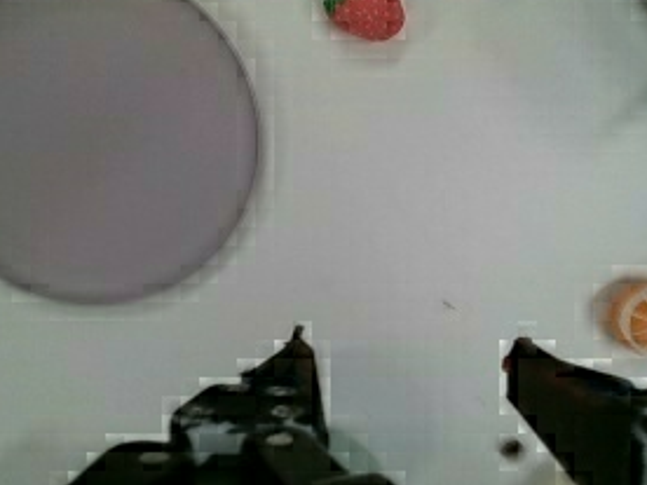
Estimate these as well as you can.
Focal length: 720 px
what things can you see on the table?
a round plate, a strawberry and an orange
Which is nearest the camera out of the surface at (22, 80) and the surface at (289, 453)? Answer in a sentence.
Pretty sure it's the surface at (289, 453).
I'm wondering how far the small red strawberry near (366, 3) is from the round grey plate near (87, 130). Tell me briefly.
approx 21.5 cm
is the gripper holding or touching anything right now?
no, its jaws are open with nothing between them.
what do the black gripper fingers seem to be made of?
probably plastic or metal
